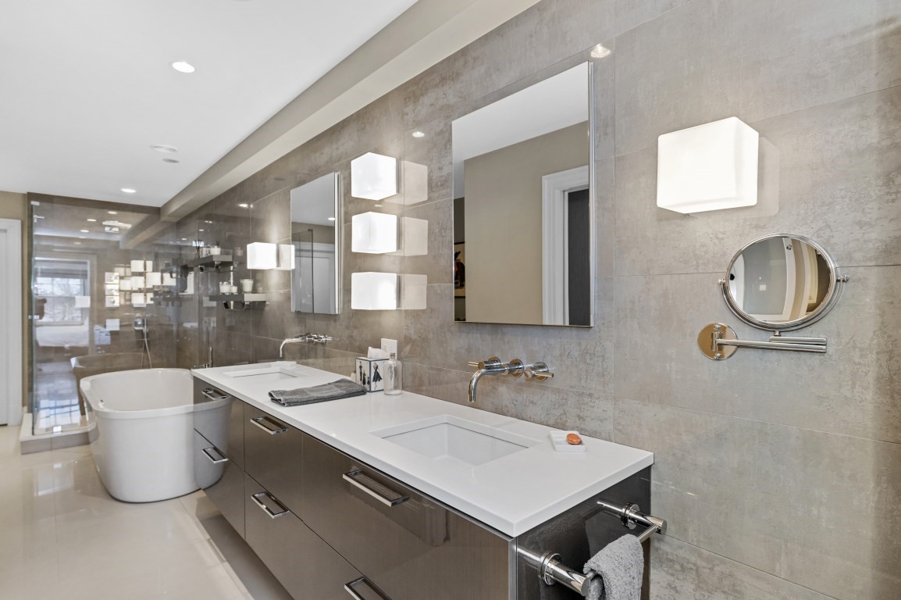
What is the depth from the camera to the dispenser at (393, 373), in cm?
203.3
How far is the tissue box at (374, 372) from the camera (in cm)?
217.7
